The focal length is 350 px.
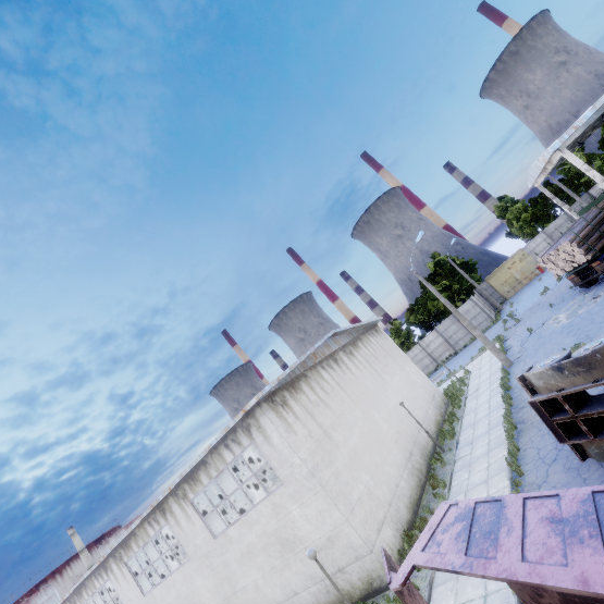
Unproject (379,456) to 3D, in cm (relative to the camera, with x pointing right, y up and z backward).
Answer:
(368, -731, -1647)

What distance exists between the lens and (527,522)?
4.97m

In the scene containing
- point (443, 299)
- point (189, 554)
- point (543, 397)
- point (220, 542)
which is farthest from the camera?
point (443, 299)

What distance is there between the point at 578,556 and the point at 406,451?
1528 centimetres

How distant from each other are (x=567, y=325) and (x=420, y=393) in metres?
9.81

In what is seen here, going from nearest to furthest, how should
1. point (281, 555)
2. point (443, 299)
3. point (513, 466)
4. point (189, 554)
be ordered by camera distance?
1. point (513, 466)
2. point (281, 555)
3. point (189, 554)
4. point (443, 299)

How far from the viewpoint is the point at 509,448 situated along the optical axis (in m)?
13.3

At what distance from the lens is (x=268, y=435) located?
14.0 meters

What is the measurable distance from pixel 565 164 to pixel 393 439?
45.6 metres

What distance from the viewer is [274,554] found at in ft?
48.3

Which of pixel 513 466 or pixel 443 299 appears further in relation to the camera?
pixel 443 299

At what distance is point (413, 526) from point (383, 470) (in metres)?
2.36

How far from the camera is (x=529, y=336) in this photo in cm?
2438

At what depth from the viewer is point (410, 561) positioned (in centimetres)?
638

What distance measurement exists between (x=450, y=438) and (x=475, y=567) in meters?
15.9

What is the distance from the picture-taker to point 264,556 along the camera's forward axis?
591 inches

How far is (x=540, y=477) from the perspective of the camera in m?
11.0

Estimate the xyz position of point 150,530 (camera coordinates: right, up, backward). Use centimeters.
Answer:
(-790, -1201, -1878)

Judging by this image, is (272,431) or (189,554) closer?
(272,431)

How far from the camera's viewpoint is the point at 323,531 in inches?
525

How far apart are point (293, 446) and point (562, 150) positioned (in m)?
22.1

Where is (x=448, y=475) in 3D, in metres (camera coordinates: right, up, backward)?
(6.86, -8.06, -16.14)
